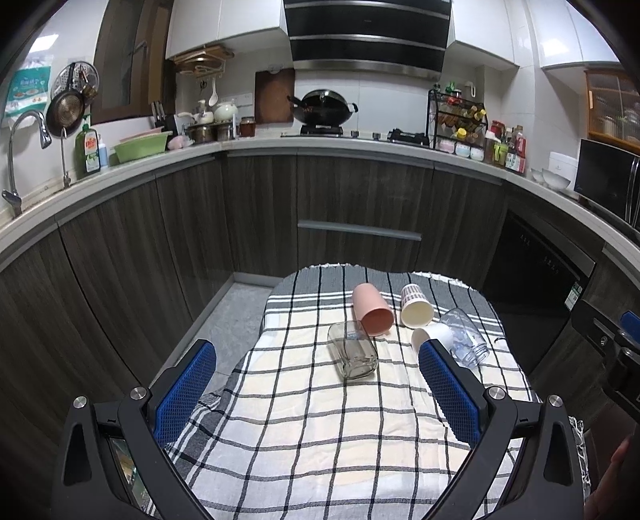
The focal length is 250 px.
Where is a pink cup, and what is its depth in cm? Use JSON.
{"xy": [372, 309], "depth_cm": 45.9}
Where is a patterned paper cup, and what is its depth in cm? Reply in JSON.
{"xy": [416, 306], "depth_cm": 48.2}
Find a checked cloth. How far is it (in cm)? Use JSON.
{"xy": [312, 420], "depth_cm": 32.8}
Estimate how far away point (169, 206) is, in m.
0.762
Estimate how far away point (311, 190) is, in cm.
106.3
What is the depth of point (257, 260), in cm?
132.3
